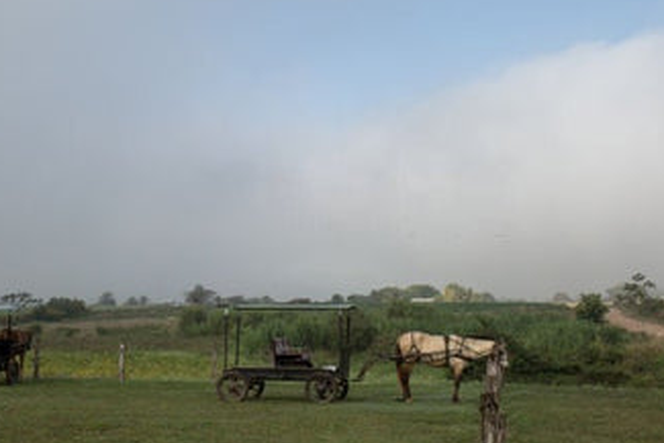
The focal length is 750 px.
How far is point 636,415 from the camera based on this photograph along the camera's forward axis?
52.8 feet

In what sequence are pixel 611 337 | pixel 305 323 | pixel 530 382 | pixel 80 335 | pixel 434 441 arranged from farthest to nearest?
pixel 80 335, pixel 305 323, pixel 611 337, pixel 530 382, pixel 434 441

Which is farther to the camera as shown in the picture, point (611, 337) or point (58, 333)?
point (58, 333)

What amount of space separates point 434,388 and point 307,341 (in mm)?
14628

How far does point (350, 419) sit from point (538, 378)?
41.2 feet

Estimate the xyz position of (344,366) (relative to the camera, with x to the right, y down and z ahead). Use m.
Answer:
(0.34, 3.55, 18.39)

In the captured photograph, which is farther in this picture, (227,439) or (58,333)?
(58,333)

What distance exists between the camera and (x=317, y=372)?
1784cm

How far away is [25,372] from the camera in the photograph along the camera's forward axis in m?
26.7

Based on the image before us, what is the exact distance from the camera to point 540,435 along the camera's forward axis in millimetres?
13703

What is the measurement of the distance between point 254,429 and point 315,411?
2.56 meters

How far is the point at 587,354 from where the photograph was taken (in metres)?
26.8

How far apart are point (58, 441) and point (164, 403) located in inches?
200

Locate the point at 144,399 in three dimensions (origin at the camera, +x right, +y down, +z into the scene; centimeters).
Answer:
(-441, 423, 1845)

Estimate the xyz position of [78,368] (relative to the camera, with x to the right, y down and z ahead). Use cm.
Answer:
(-925, 544, 2886)

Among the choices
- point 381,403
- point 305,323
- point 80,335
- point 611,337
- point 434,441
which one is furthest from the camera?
point 80,335

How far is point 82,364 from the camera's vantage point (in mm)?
30424

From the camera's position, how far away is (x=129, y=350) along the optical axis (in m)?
40.1

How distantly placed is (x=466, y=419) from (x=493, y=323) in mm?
16701

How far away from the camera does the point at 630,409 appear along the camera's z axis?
17067 millimetres

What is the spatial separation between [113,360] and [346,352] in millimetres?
16832

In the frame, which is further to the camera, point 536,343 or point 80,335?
point 80,335

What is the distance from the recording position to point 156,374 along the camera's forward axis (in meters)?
27.0
